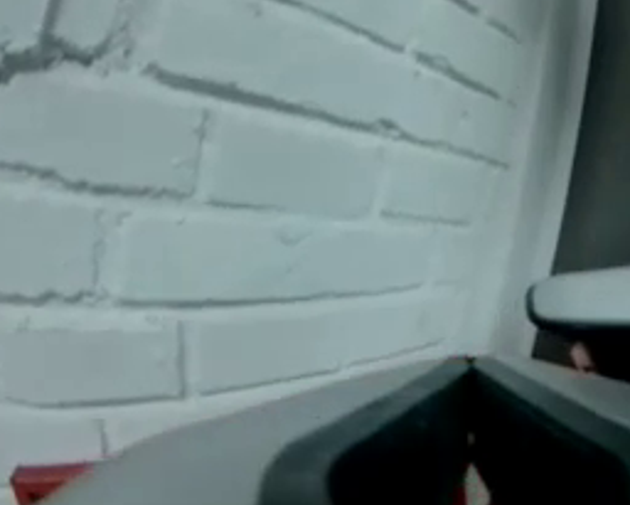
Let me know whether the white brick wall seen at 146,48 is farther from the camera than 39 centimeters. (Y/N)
N.

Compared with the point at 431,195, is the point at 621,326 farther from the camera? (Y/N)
N.

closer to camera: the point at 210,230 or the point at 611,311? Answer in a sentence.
It looks like the point at 611,311 is nearer.

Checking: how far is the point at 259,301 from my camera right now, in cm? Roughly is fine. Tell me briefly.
About 26 centimeters.

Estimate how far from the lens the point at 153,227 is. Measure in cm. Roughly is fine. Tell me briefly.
Roughly 21 centimeters from the viewpoint.

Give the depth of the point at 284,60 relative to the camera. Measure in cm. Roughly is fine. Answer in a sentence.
I'd say 21 centimeters.

